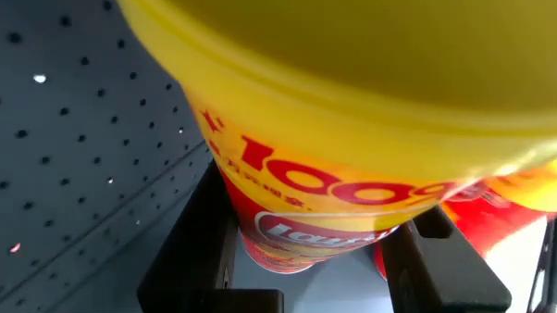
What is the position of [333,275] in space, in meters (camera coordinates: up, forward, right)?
(-0.117, 0.294, 0.054)

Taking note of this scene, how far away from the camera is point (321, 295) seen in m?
0.280

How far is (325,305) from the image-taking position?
0.901ft

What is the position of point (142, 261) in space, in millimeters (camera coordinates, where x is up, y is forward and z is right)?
(-105, 298, -136)

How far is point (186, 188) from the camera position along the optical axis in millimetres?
337

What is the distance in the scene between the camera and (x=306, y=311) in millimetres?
274

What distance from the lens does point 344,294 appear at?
0.282m

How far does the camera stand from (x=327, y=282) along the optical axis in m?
0.288

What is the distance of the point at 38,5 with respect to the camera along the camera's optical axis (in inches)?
5.89

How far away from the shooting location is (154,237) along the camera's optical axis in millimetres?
314

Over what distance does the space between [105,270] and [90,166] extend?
0.412 ft

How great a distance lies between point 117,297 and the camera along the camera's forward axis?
0.276 m

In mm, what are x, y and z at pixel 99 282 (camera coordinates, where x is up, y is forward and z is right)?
(-119, 279, -168)

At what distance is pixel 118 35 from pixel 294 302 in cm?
25.7
